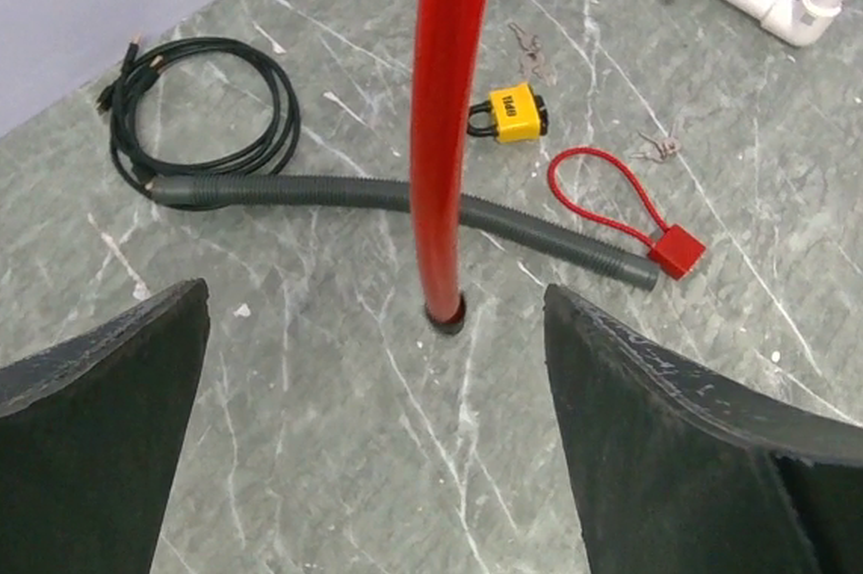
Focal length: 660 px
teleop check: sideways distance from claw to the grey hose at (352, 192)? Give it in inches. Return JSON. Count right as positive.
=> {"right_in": -1.4}
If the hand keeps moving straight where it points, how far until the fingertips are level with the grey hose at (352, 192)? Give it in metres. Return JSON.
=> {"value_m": 0.262}
